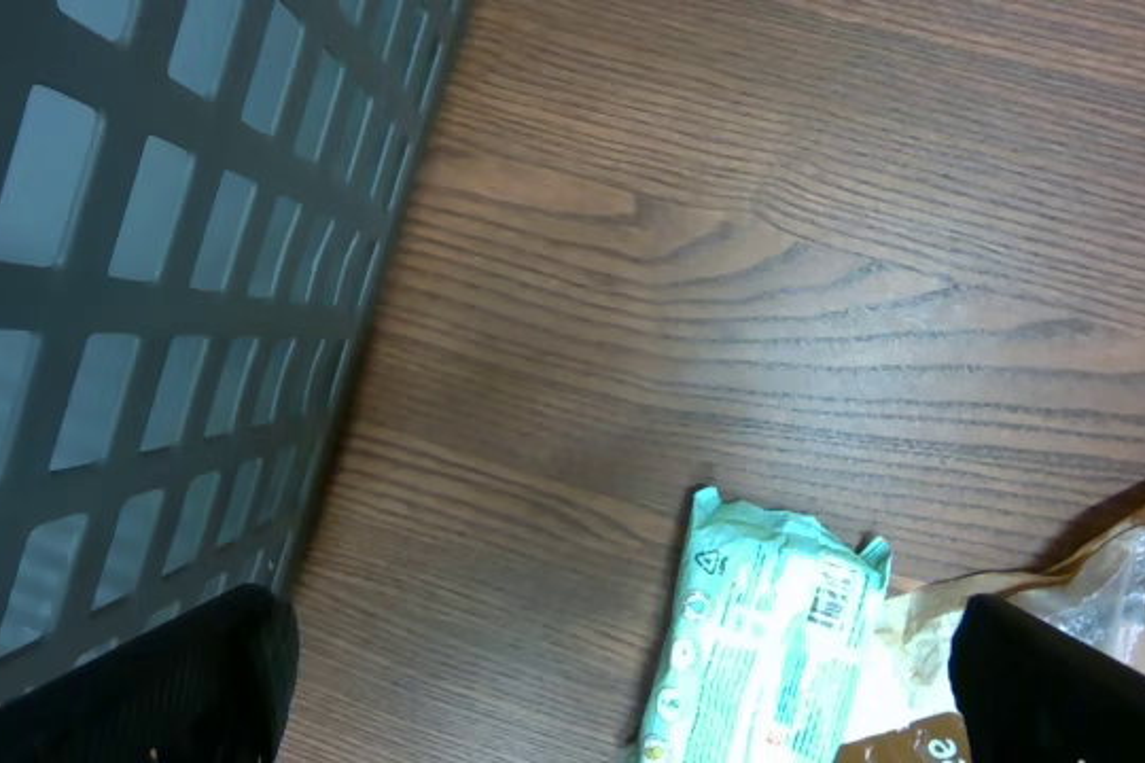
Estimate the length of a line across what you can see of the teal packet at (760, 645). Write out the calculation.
Real size ≈ 7.0 cm
Opposite edges: (671, 623), (857, 669)
Size in the image = √((857 − 671)² + (669 − 623)²) = 192 px
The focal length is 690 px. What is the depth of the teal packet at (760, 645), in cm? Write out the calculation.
Distance from the camera = focal length × real size ÷ size in the image = 690 × 7.0 ÷ 192 = 25.2 cm
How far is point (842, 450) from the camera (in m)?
0.277
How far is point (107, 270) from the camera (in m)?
0.135
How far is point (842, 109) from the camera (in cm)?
27.5
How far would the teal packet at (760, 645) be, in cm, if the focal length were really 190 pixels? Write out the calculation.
Distance from the camera = focal length × real size ÷ size in the image = 190 × 7.0 ÷ 192 = 6.9 cm
